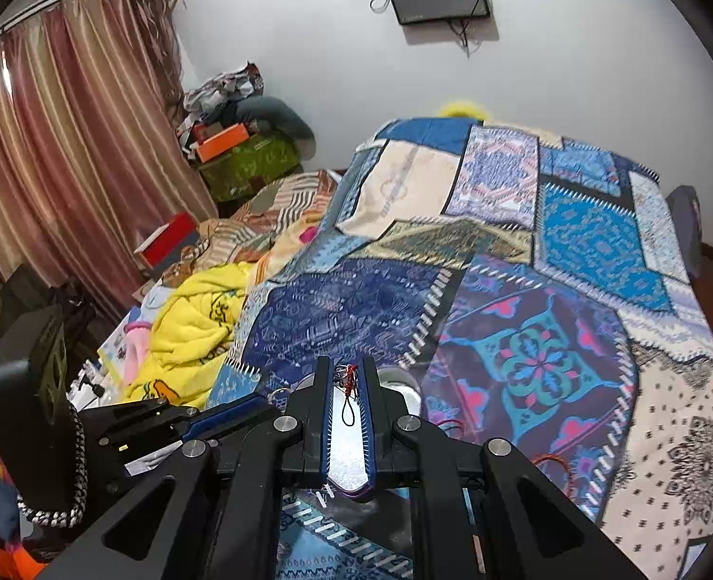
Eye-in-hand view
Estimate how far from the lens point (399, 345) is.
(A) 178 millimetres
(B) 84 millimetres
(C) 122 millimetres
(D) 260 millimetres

D

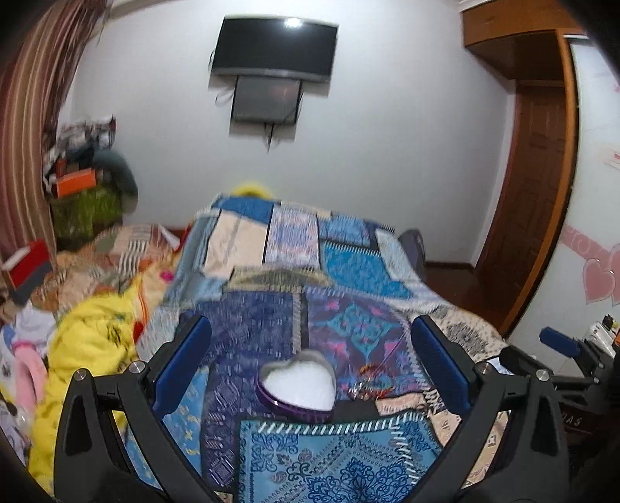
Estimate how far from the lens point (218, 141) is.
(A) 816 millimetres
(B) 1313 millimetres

B

